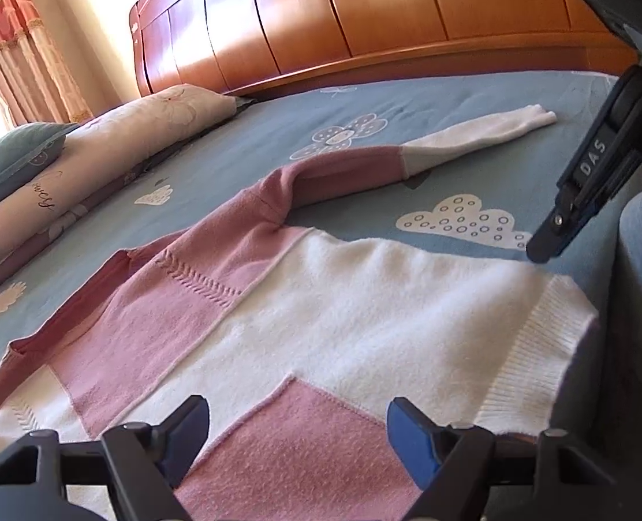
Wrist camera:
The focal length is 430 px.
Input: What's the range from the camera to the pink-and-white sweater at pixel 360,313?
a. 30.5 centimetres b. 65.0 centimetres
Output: a.
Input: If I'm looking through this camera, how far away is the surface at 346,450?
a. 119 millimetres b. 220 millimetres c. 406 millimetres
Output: b.
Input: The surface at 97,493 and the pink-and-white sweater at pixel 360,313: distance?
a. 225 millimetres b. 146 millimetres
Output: a.
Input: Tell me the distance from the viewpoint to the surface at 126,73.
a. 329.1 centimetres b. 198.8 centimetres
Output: b.
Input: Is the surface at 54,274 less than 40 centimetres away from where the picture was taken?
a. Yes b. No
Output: b.
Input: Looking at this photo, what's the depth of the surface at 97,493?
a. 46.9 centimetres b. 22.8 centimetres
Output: b.
